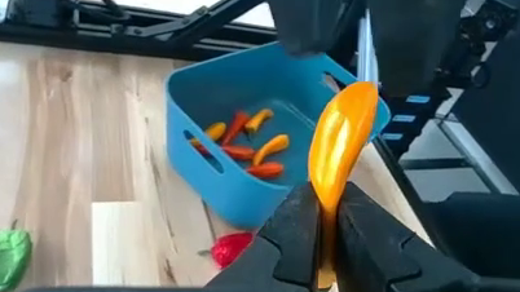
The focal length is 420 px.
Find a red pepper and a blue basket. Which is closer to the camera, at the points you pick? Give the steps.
Red pepper: at (230, 244), depth ≈ 31.9 cm
Blue basket: at (251, 80), depth ≈ 44.8 cm
Depths: 31.9 < 44.8
Closer: red pepper
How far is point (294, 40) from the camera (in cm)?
8.8
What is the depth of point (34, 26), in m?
0.420
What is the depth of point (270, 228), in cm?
7.7
